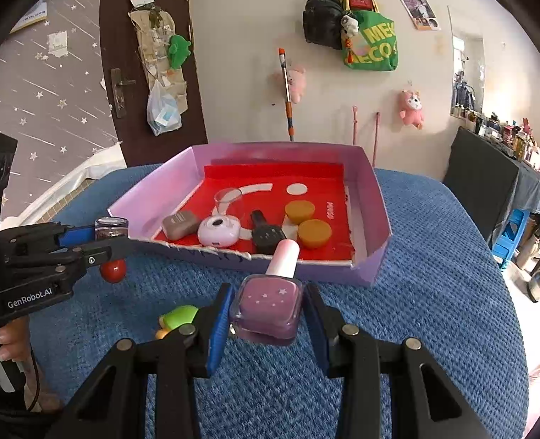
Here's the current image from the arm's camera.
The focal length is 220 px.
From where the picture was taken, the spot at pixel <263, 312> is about 0.10 m away.
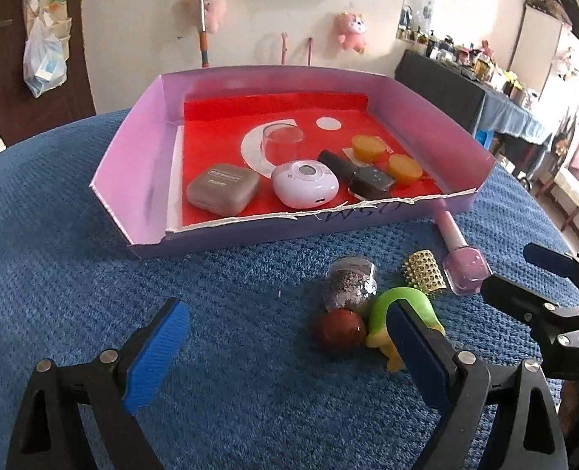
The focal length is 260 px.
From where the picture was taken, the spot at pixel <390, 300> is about 0.13 m away.
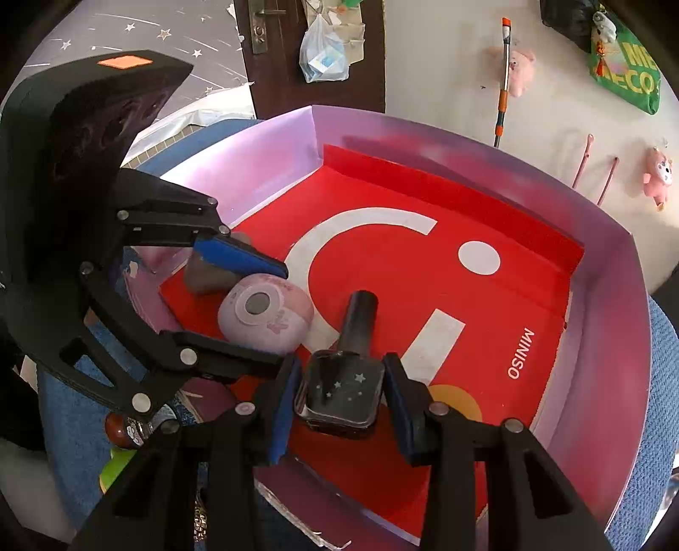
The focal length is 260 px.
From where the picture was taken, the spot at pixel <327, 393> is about 0.10 m away.
